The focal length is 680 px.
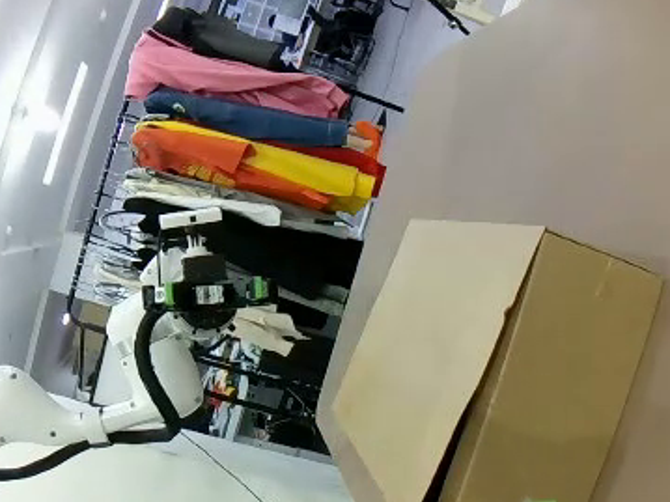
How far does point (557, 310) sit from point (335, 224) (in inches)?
71.45

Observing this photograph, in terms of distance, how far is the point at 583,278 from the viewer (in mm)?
350

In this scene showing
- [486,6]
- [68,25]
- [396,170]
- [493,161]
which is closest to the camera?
[493,161]

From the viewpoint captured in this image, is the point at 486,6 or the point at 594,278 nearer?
the point at 594,278

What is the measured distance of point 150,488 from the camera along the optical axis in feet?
6.088

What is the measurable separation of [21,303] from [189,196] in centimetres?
388.7

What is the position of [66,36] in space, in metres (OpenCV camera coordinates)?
(-1.844, -1.528, 4.322)

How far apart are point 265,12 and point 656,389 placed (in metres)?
6.583

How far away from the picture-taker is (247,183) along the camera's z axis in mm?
1995

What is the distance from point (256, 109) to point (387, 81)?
11.934 feet

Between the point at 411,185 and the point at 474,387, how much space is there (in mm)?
587

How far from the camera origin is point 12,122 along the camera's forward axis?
151.56 inches

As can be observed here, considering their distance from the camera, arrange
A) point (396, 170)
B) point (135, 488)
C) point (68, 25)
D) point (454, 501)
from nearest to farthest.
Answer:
point (454, 501) < point (396, 170) < point (135, 488) < point (68, 25)

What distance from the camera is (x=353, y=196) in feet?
6.516

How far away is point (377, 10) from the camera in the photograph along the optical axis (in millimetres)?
6229

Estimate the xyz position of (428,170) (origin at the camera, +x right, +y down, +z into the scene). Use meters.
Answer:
(0.120, -0.104, 0.866)

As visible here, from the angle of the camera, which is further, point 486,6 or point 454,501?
point 486,6

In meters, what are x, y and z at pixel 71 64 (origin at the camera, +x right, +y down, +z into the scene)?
(-1.930, -1.421, 4.667)

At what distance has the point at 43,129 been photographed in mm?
4532

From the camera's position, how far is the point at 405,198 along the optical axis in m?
0.922

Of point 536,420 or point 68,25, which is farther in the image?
point 68,25

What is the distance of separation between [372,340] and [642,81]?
299 millimetres

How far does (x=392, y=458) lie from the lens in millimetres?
424
